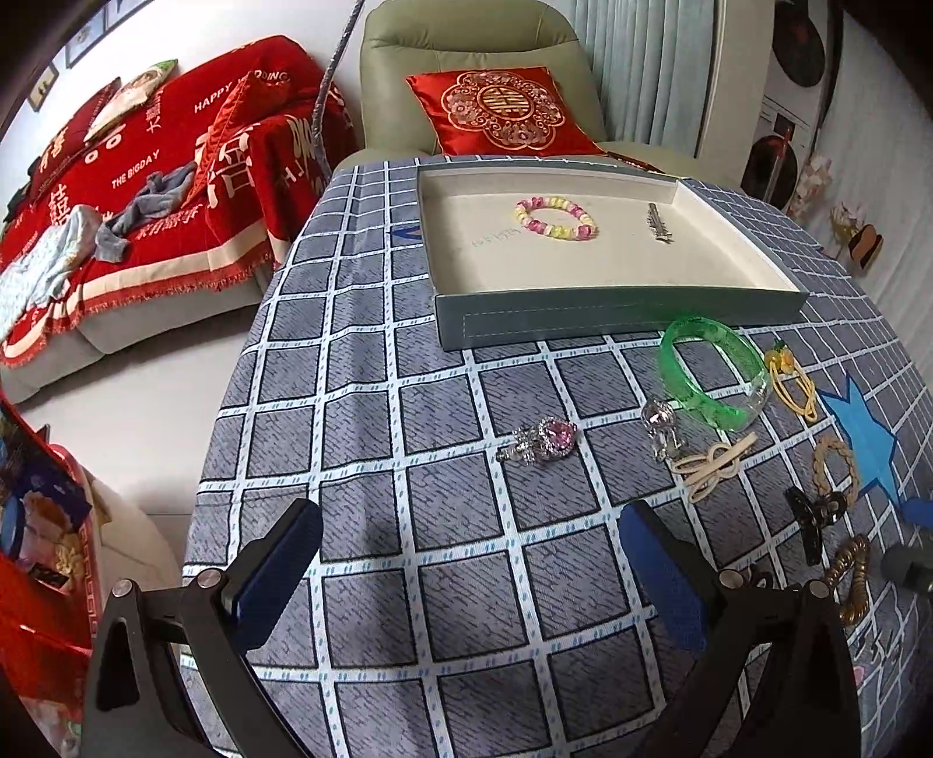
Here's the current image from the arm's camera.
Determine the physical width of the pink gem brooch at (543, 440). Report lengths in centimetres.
1.6cm
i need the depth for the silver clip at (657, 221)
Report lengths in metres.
0.272m
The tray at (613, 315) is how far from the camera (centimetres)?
17.6cm
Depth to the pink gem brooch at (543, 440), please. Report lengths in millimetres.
147mm
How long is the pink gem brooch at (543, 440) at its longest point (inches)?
1.3in
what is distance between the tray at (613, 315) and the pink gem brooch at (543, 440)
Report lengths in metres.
0.082m
